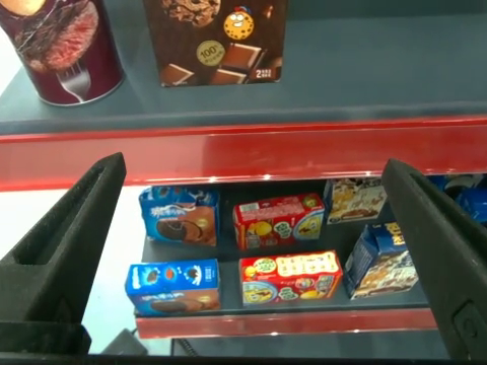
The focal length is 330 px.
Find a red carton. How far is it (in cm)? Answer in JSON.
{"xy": [284, 278], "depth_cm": 48.6}
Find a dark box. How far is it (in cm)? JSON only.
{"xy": [217, 37], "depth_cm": 21.5}
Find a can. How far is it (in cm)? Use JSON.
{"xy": [57, 29], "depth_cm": 19.4}
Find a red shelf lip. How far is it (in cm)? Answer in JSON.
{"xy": [230, 153], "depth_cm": 22.6}
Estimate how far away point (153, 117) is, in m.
0.221
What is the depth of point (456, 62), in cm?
26.0
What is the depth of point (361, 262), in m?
0.487
